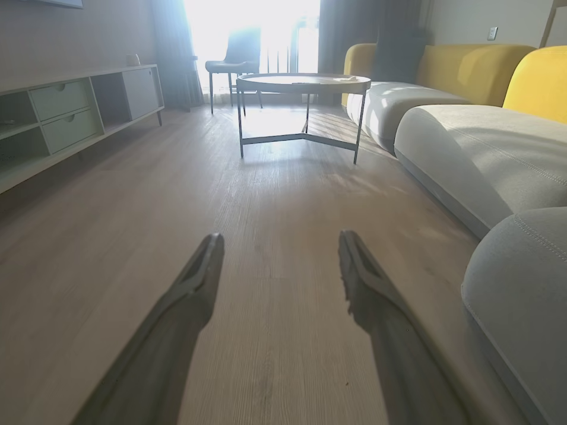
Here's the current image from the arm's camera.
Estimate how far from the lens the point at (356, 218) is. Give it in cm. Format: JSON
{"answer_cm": 120}
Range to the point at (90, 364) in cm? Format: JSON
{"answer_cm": 65}
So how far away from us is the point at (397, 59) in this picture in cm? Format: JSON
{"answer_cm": 268}
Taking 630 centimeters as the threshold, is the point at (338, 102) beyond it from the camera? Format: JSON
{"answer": false}
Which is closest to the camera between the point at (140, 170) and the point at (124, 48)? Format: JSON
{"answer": "point at (140, 170)"}
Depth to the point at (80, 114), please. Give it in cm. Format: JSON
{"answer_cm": 168}
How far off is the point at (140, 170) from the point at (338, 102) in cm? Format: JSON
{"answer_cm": 222}
